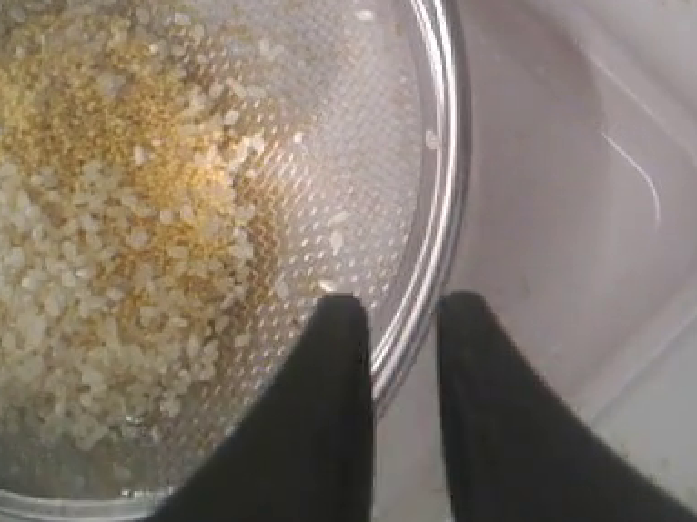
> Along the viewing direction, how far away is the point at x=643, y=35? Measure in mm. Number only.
215
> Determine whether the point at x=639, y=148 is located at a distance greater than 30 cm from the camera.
Nope.
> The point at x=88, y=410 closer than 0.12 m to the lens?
Nope.
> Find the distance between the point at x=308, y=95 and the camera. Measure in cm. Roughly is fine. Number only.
22
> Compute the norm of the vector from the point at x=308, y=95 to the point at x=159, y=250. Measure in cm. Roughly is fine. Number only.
5
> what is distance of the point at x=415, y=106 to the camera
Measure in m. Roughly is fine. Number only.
0.21
